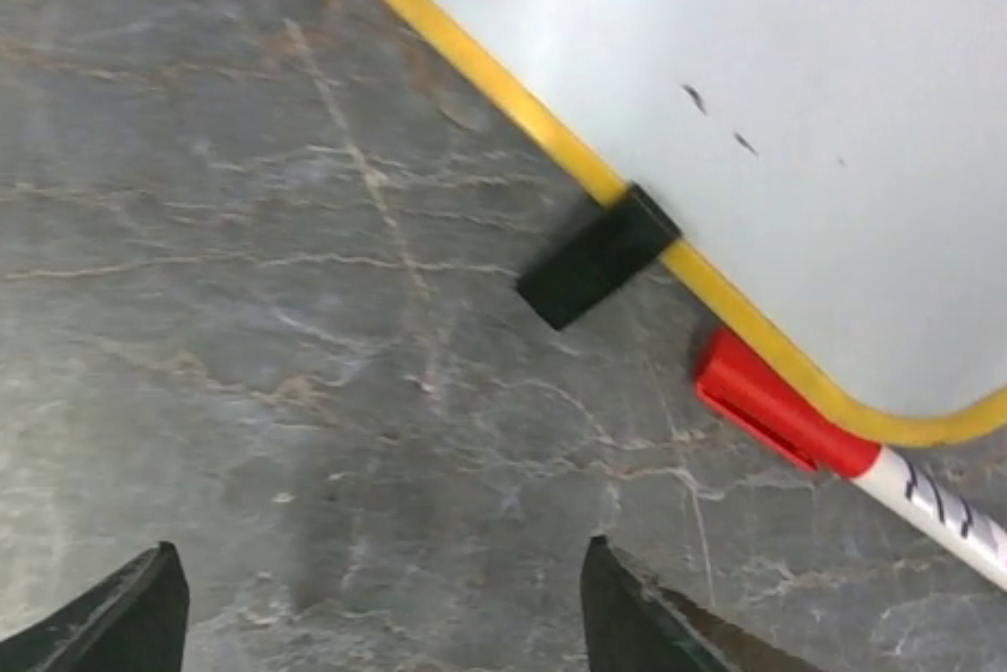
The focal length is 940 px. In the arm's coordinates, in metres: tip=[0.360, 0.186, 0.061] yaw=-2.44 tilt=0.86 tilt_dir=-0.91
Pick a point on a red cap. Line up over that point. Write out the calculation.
Red cap: pixel (742, 387)
Going straight down, the gripper lands at: (375, 534)
Gap right in the image ≈ 0.075 m
Gap up in the image ≈ 0.030 m
Image right, in the arm's axes = (cos(yaw), sin(yaw)) = (cos(-2.44), sin(-2.44)) = (-0.764, -0.645)
Image up, in the arm's axes = (-sin(yaw), cos(yaw)) = (0.645, -0.764)
Move = gap right × image right + gap up × image up = 0.075 × (-0.764, -0.645) + 0.030 × (0.645, -0.764) = (-0.038, -0.071) m
Target = tip + move = (0.360, 0.186) + (-0.038, -0.071) = (0.322, 0.115) m
Distance to move = √((-0.038)² + (-0.071)²) = 0.081 m
Lined up already (within 0.02 m)? 0.081 ≥ 0.02, so no
